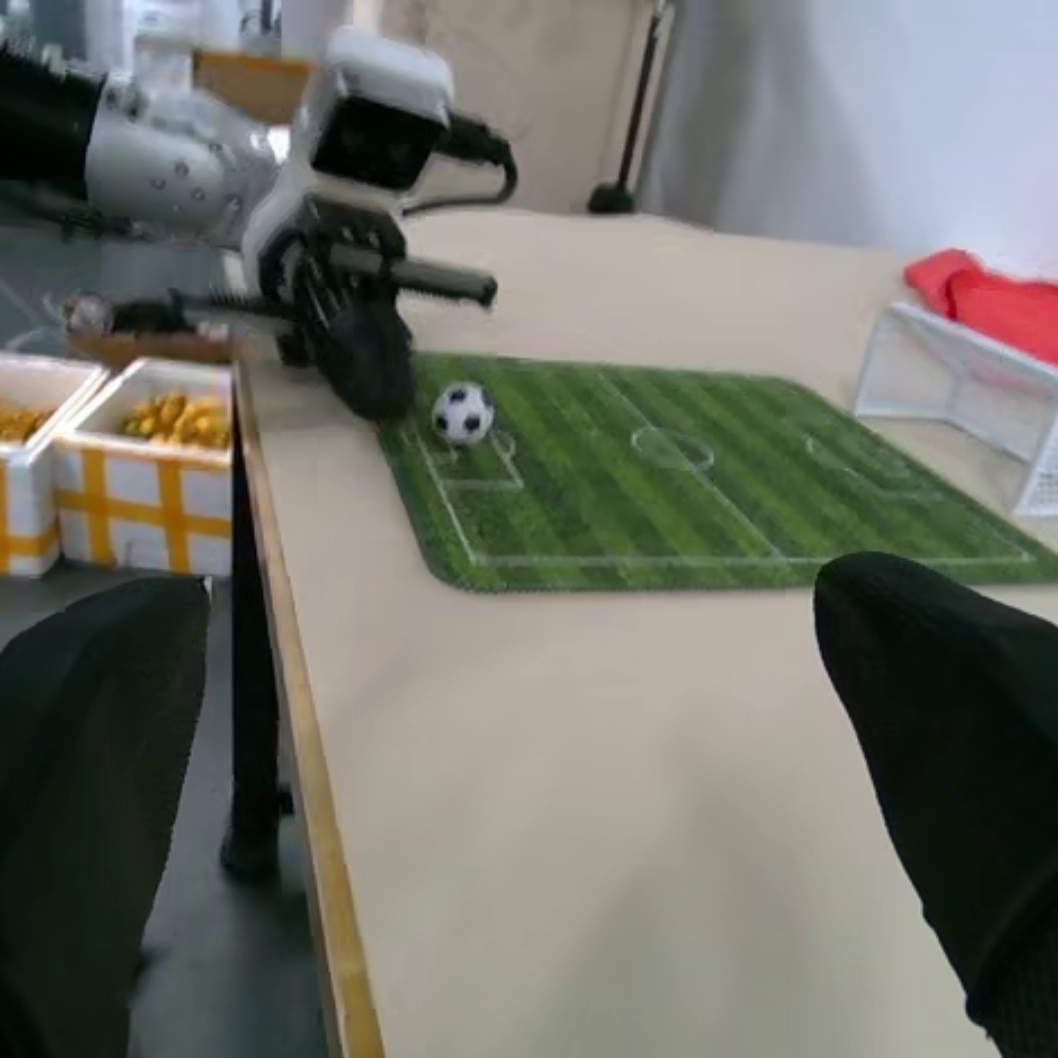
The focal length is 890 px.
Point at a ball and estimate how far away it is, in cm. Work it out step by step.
Location: (464, 413)
Endpoints: (433, 415), (494, 415)
Size in the image = 494 − 433 = 61 px
Physical size ≈ 2.2 cm
Distance = focal length × physical size ÷ size in the image = 890 × 2.2 ÷ 61 = 32.1 cm
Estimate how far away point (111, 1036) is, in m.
0.071
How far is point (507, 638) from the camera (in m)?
0.229
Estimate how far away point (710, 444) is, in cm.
37.1
